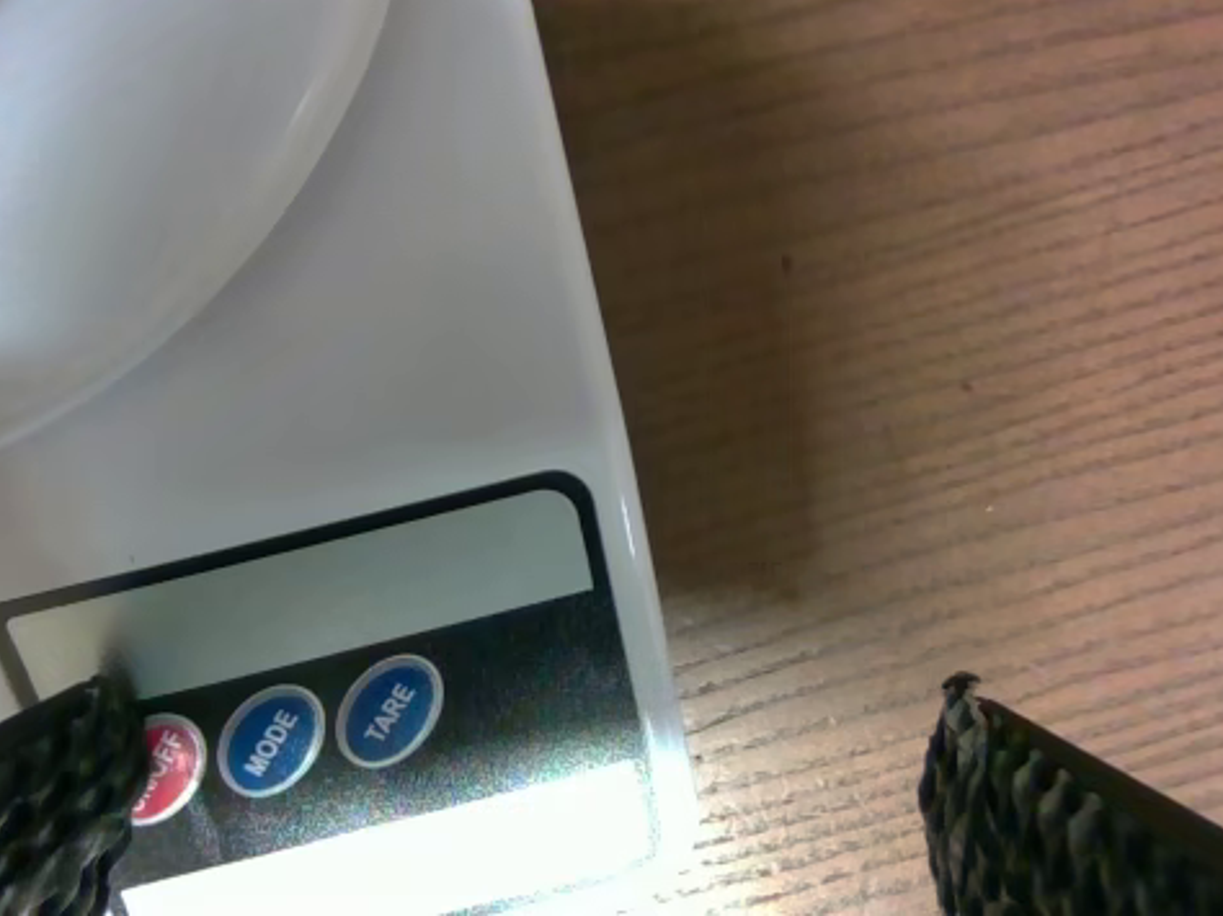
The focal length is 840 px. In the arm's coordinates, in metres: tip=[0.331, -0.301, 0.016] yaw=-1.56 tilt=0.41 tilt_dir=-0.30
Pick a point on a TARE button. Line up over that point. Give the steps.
TARE button: pixel (393, 700)
Spot straight below the gripper: (528, 730)
Error right in the image ~ -0.016 m
Error up in the image ~ 0.004 m
Image right, in the arm's axes = (cos(yaw), sin(yaw)) = (cos(-1.56), sin(-1.56)) = (0.011, -1.000)
Image up, in the arm's axes = (-sin(yaw), cos(yaw)) = (1.000, 0.011)
Move = error right * image right + error up * image up = -0.016 * (0.011, -1.000) + 0.004 * (1.000, 0.011) = (0.004, 0.016) m
Goal = tip + move = (0.331, -0.301) + (0.004, 0.016) = (0.335, -0.285) m
Length of the move = sqrt(0.004**2 + 0.016**2) = 0.016 m
Lined up before the move (within 0.02 m)? 0.016 < 0.02, so yes
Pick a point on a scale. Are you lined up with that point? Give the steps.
Scale: pixel (318, 527)
Spot straight below the gripper: (528, 730)
Error right in the image ~ -0.025 m
Error up in the image ~ 0.025 m
Image right, in the arm's axes = (cos(yaw), sin(yaw)) = (cos(-1.56), sin(-1.56)) = (0.011, -1.000)
Image up, in the arm's axes = (-sin(yaw), cos(yaw)) = (1.000, 0.011)
Move = error right * image right + error up * image up = -0.025 * (0.011, -1.000) + 0.025 * (1.000, 0.011) = (0.025, 0.025) m
Goal = tip + move = (0.331, -0.301) + (0.025, 0.025) = (0.356, -0.276) m
Length of the move = sqrt(0.025**2 + 0.025**2) = 0.035 m
Lined up (within 0.02 m)? 0.035 >= 0.02, so no
